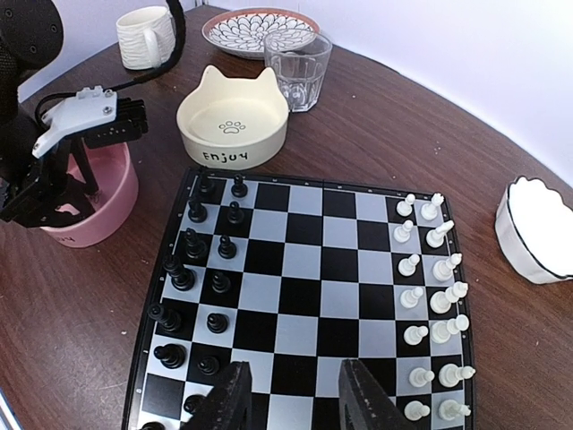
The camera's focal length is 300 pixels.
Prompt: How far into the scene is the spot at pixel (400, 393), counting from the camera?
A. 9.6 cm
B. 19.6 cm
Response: B.

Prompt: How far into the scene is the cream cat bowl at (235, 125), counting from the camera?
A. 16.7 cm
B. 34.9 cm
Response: B.

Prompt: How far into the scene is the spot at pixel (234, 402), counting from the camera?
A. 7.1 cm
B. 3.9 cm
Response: A.

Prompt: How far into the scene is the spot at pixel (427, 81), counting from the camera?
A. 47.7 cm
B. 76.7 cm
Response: A.

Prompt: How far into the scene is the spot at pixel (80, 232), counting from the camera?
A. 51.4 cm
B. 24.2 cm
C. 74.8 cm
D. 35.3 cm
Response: B.

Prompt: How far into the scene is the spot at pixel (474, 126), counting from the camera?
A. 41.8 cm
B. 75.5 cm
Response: A.

